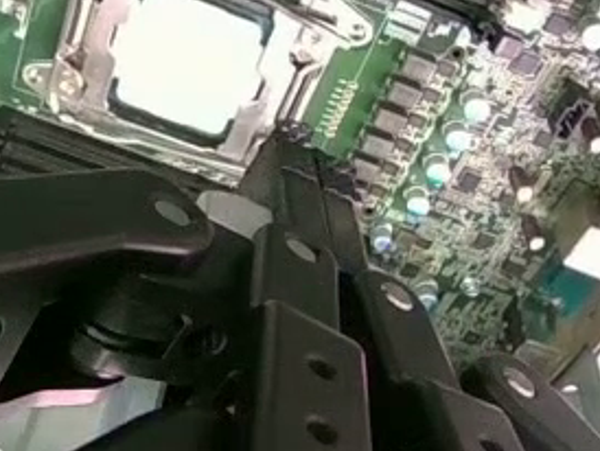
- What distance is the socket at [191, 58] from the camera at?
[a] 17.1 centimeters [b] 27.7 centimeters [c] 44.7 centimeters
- [b]
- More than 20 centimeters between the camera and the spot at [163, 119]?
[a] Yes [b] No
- [a]
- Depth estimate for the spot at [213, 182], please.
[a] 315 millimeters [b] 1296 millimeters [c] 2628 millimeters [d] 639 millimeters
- [a]
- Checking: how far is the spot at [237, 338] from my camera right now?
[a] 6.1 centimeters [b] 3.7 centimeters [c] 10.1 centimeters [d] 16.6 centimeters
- [c]
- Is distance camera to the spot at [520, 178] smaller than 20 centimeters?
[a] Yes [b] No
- [b]
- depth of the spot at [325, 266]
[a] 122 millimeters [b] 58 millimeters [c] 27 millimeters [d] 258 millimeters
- [a]
